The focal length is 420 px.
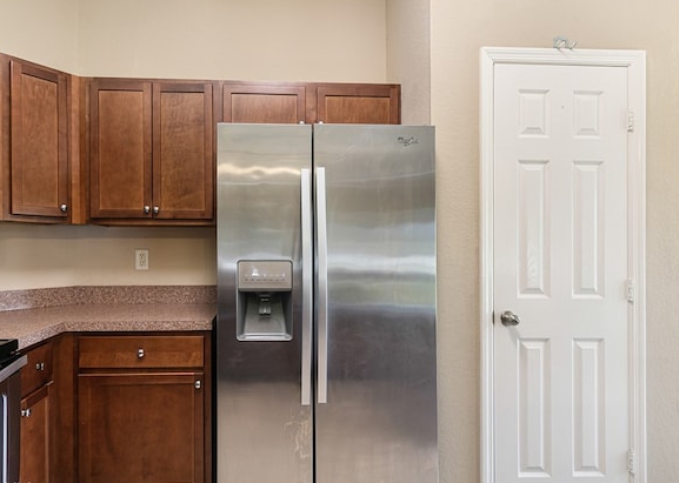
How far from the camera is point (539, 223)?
6.06 feet

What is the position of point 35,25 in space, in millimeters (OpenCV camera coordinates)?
(-1668, -1189, 2242)

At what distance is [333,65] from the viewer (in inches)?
102

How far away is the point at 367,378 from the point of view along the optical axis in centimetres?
173

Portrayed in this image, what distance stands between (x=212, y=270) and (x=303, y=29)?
158 centimetres

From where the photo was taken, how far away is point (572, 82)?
1.84 m

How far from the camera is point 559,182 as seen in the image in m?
1.84

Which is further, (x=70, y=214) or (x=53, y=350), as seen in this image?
(x=70, y=214)

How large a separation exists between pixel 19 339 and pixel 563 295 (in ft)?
7.15

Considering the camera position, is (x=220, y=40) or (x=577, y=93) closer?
(x=577, y=93)

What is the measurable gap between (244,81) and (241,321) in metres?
1.29

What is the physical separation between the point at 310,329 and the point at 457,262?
2.31 ft

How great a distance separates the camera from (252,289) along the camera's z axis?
1661 mm

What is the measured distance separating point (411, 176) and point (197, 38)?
169 cm

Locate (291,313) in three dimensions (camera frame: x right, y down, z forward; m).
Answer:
(-0.19, 0.29, 1.69)

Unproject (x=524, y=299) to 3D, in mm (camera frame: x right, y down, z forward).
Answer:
(793, 247, 1846)

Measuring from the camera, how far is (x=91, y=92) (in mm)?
2134

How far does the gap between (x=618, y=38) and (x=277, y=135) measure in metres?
1.59

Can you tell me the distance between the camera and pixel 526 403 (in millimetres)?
1853

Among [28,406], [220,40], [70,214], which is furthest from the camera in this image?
[220,40]

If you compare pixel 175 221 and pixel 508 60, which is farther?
pixel 175 221

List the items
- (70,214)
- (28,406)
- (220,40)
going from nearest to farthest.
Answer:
(28,406), (70,214), (220,40)

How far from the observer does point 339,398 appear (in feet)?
5.65
